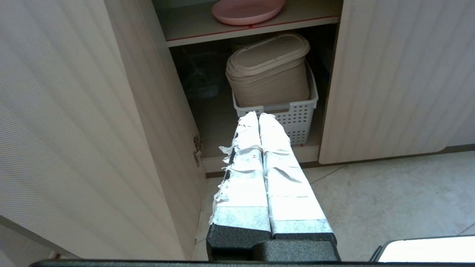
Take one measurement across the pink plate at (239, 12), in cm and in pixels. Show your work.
Real size: about 18.2 cm
Opposite edges: (212, 12), (278, 12)
Size in the image = 278 - 212 = 66 px
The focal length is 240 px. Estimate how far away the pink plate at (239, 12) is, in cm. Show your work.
Depth = focal length * real size / size in the image = 240 * 18.2 / 66 = 66.2 cm
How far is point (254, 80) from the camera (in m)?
0.68
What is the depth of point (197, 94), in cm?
112.2
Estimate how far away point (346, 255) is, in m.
0.67
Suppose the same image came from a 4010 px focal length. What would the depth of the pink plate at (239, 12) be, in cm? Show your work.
Depth = focal length * real size / size in the image = 4010 * 18.2 / 66 = 1105.8 cm
